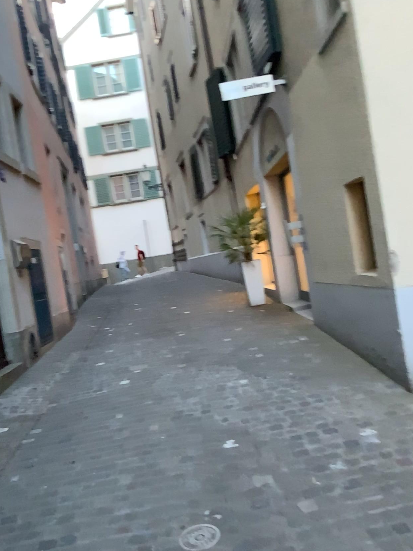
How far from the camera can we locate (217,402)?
401 centimetres

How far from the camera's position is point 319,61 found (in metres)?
4.27

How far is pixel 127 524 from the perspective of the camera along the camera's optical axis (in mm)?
2521

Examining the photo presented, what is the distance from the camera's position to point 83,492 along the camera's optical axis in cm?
292

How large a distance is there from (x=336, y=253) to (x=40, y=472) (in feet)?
9.62

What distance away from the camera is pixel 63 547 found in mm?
2428

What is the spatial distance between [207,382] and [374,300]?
1578 millimetres

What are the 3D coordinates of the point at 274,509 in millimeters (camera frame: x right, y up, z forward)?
(319, -1095, 2462)

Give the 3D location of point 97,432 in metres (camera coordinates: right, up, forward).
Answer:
(-0.78, -1.13, 3.79)

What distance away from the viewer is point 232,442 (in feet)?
10.7

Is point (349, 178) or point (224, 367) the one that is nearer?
point (349, 178)

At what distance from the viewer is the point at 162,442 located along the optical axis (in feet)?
11.2

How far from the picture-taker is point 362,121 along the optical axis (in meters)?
3.62

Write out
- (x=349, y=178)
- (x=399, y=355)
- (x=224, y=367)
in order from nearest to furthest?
(x=399, y=355) → (x=349, y=178) → (x=224, y=367)

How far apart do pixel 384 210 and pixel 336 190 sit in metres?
0.77

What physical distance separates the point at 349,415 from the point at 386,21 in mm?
2672

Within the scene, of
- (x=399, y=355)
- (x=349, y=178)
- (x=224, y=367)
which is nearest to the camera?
(x=399, y=355)

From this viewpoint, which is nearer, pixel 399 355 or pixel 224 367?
pixel 399 355

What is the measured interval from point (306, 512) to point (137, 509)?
33.2 inches

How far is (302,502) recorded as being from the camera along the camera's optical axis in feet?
8.15

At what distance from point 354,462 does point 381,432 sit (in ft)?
1.25

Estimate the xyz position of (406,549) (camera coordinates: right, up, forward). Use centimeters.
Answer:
(78, -107, 205)

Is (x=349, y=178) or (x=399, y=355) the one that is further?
(x=349, y=178)
